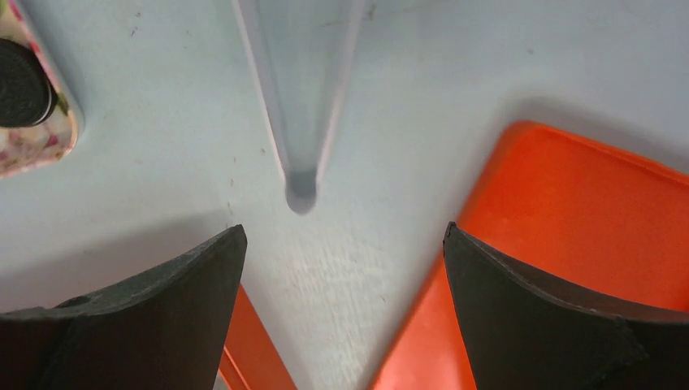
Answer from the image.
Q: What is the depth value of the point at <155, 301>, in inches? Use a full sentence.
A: From the lens, the point at <155, 301> is about 3.1 inches away.
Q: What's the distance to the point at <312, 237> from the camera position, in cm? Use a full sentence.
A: The estimated depth of the point at <312, 237> from the camera is 23.4 centimeters.
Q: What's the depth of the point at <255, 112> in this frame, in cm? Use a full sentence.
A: The camera sees the point at <255, 112> at a depth of 20.4 centimeters.
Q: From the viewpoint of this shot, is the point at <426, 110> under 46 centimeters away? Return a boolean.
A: True
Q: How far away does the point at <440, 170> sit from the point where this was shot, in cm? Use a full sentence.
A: Looking through the camera, the point at <440, 170> is about 21.8 centimeters away.
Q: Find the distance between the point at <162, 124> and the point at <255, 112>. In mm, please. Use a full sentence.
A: The real-world distance between the point at <162, 124> and the point at <255, 112> is approximately 56 millimeters.
